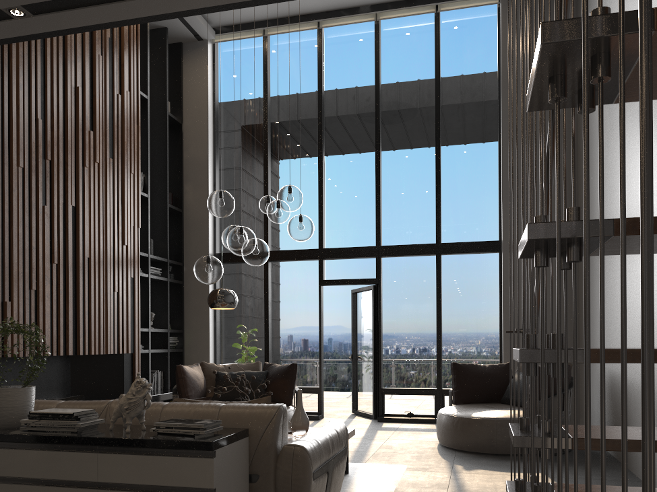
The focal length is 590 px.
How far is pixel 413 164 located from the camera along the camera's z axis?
8.77 m

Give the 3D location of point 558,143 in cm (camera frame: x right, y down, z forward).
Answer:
(35, -15, 92)

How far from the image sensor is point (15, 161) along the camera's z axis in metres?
5.76

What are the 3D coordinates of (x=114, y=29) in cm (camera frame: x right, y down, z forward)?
(-257, -256, 761)

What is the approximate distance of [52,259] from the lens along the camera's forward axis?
6.13m

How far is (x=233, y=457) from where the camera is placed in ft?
8.62

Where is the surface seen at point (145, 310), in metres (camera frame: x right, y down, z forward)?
(-2.51, 0.89, 8.08)

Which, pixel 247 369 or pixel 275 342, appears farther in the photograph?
pixel 275 342

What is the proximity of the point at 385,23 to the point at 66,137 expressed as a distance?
4929mm

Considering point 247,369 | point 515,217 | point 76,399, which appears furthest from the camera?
point 515,217

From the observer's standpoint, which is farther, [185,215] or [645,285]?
[185,215]

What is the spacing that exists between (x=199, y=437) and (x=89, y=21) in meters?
2.02

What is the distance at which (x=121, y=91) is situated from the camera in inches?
302

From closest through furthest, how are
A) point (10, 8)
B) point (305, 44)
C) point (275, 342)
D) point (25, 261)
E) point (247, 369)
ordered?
point (10, 8) → point (25, 261) → point (247, 369) → point (275, 342) → point (305, 44)

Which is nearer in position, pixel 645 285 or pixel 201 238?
pixel 645 285

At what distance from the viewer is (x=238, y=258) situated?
9.11 metres

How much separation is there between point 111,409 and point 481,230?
6.35m

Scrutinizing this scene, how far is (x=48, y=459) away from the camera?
8.63ft

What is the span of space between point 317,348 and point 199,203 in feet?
9.37

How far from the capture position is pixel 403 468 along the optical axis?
4970mm

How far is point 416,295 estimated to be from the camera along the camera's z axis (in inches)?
333

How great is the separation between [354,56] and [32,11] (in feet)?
22.2

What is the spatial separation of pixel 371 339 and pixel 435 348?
97 cm
